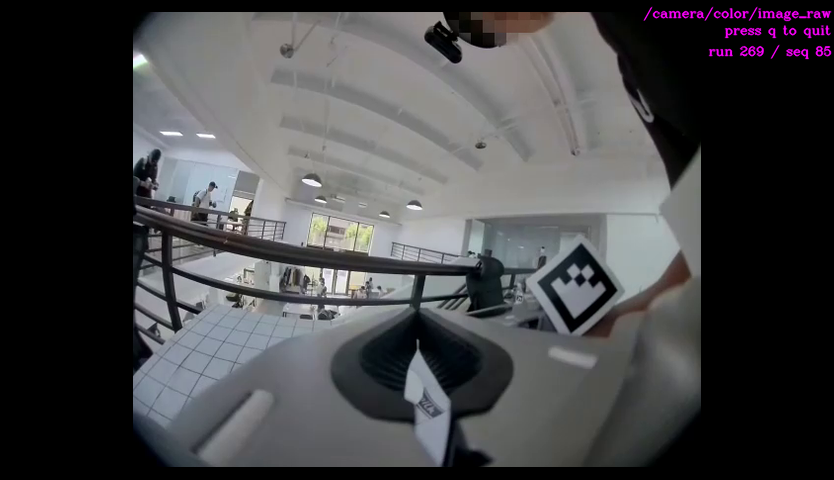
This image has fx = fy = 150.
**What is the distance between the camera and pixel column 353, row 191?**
5.79 m

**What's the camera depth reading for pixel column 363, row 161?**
4.35 m

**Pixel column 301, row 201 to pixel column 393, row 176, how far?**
4.01 m

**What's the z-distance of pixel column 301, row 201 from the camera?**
5.14 m

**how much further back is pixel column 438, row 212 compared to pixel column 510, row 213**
1.79 m

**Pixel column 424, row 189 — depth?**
5.78 m

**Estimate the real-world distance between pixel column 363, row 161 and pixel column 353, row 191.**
1.79 m

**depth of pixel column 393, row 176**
5.22 m

